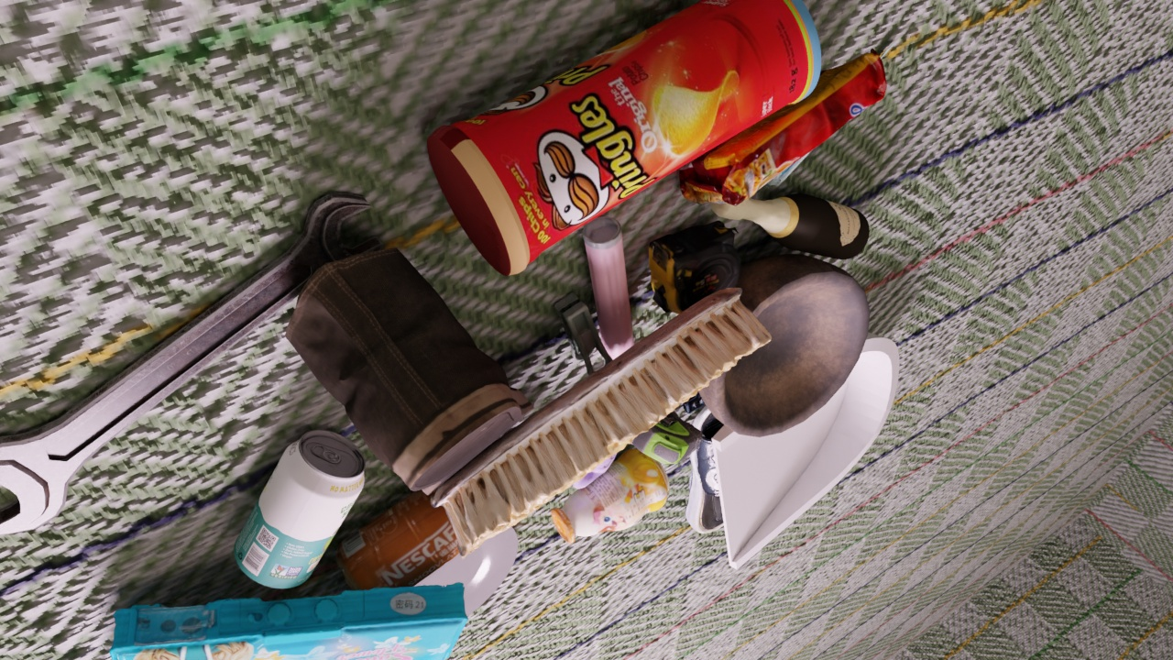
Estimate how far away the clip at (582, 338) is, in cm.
62.9
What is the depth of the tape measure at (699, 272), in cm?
64.3
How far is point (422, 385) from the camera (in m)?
0.472
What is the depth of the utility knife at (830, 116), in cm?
63.9
